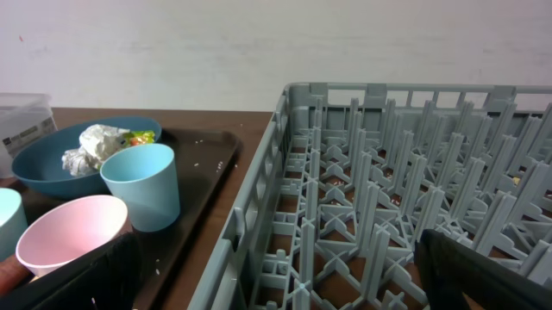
Query: Along the horizontal axis, does the cups near (141, 186) sit right of the gripper?
Result: No
Query: The gripper won't move. Which way, right or left in this image, does the rack near (389, 214) have to travel to get in line with it?
Result: left
Query: Does the gripper undershoot the cups near (141, 186) with its fingertips when it advances 400 mm in its pointing direction?
Result: No
Query: Would going 400 mm forward take the gripper's fingertips beyond the rack near (389, 214)?
Result: Yes
